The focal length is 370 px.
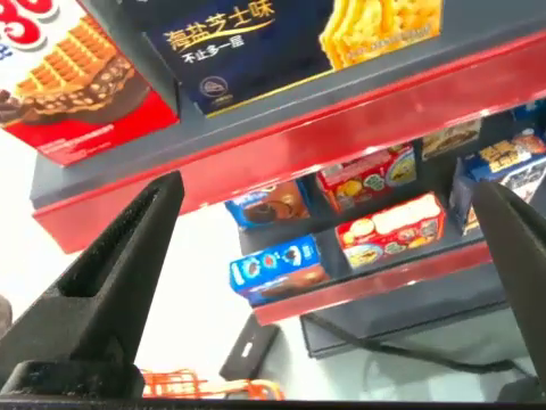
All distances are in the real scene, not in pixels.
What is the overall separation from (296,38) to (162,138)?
101 mm

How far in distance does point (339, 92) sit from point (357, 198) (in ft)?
1.16

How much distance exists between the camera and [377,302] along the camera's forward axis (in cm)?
85.6

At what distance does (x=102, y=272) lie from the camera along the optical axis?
0.09 m

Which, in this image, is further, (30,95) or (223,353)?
(223,353)

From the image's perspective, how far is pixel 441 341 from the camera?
2.725 feet

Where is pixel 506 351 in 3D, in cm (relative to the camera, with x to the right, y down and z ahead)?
(51.9, 32.5, 78.7)

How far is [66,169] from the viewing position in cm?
25.0

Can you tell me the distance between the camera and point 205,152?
0.23 m

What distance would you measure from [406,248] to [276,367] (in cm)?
57.7

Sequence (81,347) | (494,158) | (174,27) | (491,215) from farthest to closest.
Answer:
1. (494,158)
2. (174,27)
3. (491,215)
4. (81,347)

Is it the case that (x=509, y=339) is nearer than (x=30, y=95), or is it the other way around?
(x=30, y=95)

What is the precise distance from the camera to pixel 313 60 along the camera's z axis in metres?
0.21

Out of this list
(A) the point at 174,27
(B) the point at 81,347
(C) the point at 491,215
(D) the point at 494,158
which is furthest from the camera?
(D) the point at 494,158

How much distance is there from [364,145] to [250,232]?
1.329 feet

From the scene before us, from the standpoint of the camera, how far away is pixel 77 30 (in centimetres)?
17.8

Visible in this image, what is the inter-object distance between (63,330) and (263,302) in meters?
0.48

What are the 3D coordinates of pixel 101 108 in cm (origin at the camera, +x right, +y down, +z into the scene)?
(-9.6, -5.5, 21.9)

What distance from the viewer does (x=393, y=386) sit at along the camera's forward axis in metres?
0.82

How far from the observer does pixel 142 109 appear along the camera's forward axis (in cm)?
22.5

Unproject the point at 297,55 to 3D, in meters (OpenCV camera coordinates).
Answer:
(0.014, -0.081, 0.203)

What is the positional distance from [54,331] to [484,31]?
23.0cm

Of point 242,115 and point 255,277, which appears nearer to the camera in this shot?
point 242,115
